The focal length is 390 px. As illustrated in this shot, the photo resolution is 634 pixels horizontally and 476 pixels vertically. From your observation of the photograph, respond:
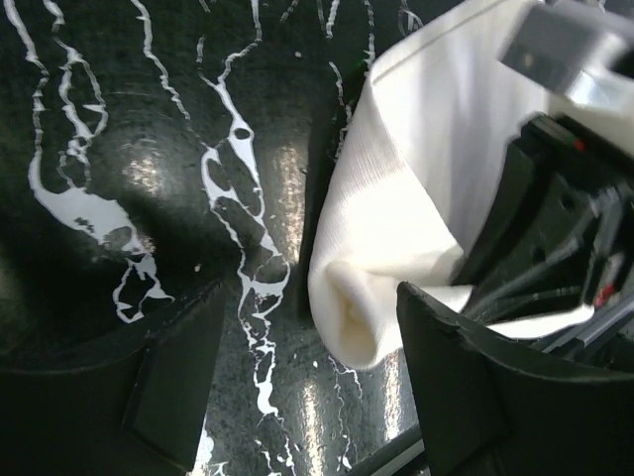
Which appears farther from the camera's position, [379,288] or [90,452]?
[379,288]

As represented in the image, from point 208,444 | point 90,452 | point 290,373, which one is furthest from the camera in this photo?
point 290,373

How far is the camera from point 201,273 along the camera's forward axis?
0.518 ft

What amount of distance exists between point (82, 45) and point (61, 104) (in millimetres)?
20

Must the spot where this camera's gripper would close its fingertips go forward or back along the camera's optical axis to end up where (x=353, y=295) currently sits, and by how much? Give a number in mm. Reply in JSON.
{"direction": "forward", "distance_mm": 35}

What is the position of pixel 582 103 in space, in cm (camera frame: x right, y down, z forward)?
(9.0, -4.7, 13.0)

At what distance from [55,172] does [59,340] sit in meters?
0.06

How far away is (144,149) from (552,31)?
0.15 m

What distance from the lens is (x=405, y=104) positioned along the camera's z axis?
205 millimetres

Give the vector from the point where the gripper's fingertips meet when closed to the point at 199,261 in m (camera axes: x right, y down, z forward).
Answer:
(-0.046, -0.011, 0.007)

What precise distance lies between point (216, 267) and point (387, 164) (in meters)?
0.09

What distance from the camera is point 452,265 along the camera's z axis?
8.86 inches

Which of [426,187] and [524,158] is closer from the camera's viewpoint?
[524,158]

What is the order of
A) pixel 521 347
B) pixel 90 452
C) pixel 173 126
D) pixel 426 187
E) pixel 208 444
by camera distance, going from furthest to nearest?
pixel 426 187, pixel 208 444, pixel 173 126, pixel 521 347, pixel 90 452

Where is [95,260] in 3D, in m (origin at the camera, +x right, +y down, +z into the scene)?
(-0.078, 0.007, 0.134)

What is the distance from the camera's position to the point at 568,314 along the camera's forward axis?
0.713 feet

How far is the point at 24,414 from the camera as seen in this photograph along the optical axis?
0.05m

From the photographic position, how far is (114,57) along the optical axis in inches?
4.98

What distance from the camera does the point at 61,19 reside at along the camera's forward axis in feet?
0.38

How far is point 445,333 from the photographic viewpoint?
0.317ft

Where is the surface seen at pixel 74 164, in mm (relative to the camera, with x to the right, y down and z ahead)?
(-80, -25, 125)

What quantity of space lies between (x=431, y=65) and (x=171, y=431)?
207mm

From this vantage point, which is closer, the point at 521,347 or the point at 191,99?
the point at 521,347

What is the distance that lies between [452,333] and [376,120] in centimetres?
10.5

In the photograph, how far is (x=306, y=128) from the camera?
17.5 cm

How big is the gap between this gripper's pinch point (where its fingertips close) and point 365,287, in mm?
45

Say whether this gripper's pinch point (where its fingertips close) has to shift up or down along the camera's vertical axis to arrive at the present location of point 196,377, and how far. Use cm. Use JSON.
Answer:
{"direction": "down", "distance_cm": 2.0}
